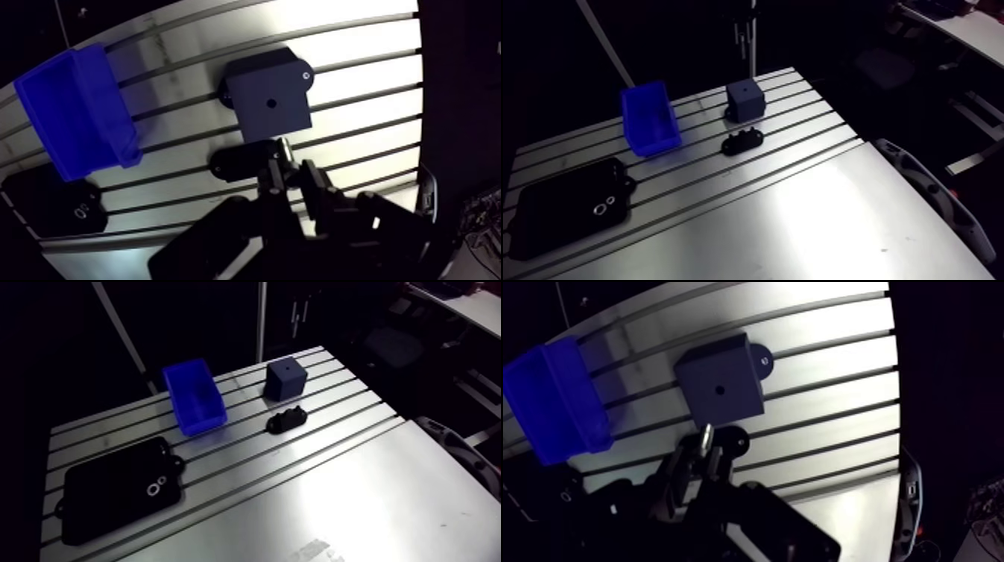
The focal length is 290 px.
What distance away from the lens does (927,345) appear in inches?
47.80

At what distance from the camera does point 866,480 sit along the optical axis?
0.43 metres

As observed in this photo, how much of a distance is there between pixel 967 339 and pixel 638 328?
163.9 cm

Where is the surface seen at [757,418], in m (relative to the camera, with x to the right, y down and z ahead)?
(0.008, -0.015, 0.378)

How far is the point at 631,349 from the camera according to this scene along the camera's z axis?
32.7 centimetres

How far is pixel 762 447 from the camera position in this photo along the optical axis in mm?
401

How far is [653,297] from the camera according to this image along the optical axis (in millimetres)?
297

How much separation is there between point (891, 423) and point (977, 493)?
211.9cm

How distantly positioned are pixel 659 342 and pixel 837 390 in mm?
232

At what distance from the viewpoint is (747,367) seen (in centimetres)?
27.2

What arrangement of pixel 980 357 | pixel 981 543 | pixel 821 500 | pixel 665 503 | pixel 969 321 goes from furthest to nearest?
pixel 981 543 > pixel 980 357 > pixel 969 321 > pixel 821 500 > pixel 665 503

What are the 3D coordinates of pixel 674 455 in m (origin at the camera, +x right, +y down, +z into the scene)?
(-0.042, 0.014, 0.155)

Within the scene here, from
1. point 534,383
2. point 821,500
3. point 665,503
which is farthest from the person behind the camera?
point 821,500

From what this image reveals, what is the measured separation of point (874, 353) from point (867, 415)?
9.0 cm

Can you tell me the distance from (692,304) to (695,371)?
9.3 cm

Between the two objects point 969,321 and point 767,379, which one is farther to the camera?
point 969,321

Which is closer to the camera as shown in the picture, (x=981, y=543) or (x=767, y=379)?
(x=767, y=379)

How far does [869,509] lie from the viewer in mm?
453

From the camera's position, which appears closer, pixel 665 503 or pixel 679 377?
pixel 665 503

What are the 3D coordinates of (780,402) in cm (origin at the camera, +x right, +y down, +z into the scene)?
(3.8, -3.5, 36.7)

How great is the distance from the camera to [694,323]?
0.31m

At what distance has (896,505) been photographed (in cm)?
45.0

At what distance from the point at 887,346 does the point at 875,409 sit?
9.1 cm
